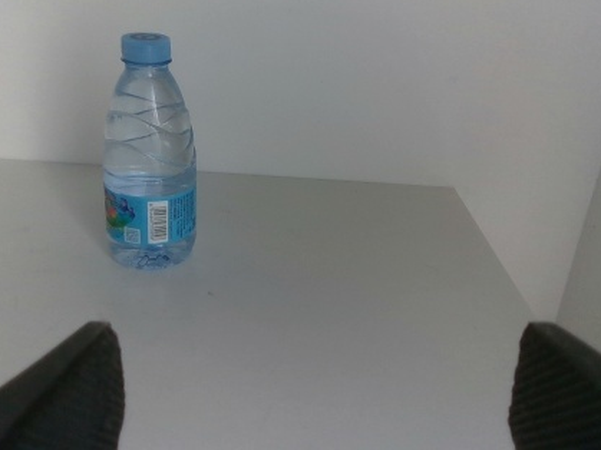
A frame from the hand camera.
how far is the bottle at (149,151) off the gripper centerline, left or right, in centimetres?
10.6 cm to the left.
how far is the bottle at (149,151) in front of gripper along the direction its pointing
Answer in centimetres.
Looks like 34.0 cm.
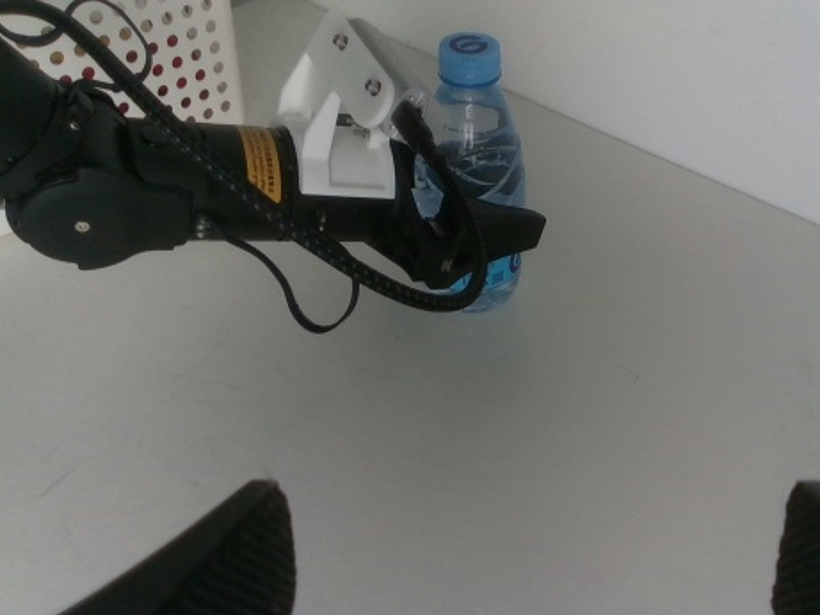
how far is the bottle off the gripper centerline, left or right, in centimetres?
2.4 cm to the left.
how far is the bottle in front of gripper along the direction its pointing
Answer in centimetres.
Looks like 34.5 cm.
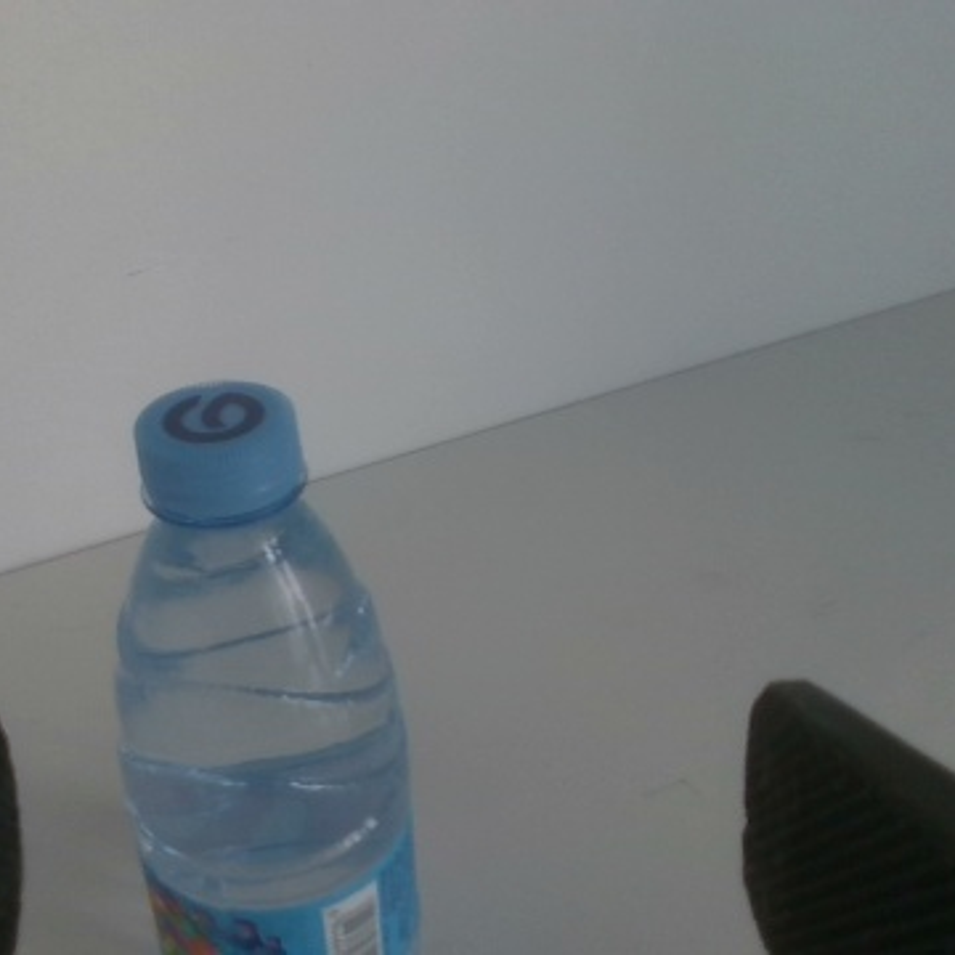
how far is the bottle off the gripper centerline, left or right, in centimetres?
2.2 cm to the left.
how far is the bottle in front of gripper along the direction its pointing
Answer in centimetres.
Looks like 11.9 cm.
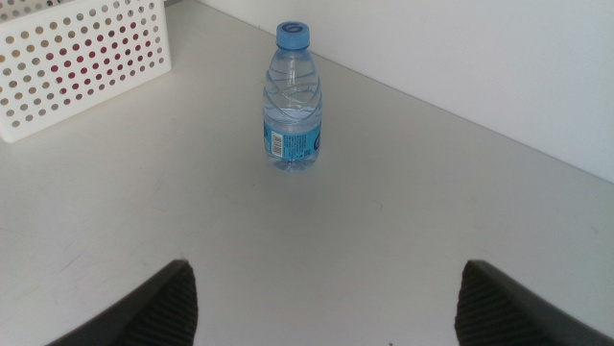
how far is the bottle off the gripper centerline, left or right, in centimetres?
2.3 cm to the left.
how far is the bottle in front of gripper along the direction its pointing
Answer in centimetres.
Looks like 34.9 cm.
